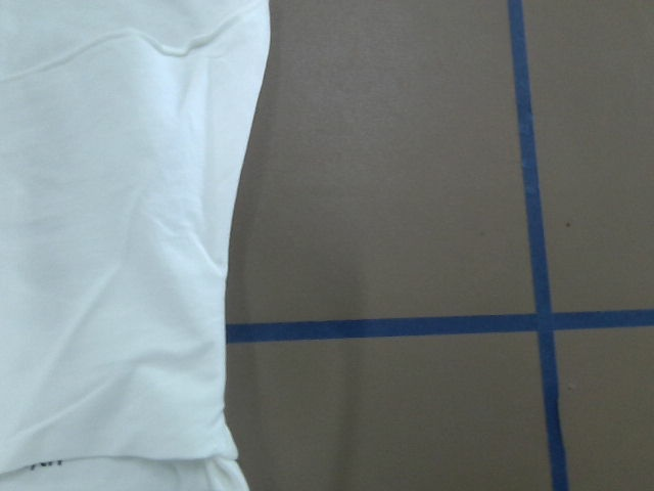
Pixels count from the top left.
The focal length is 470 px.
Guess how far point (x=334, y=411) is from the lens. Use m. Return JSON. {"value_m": 0.25}
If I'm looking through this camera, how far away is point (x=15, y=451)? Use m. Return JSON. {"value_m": 0.23}
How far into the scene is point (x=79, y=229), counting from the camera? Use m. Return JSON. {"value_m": 0.25}
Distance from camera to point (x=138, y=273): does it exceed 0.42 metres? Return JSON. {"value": false}
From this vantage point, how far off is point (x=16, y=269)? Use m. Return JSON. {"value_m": 0.24}
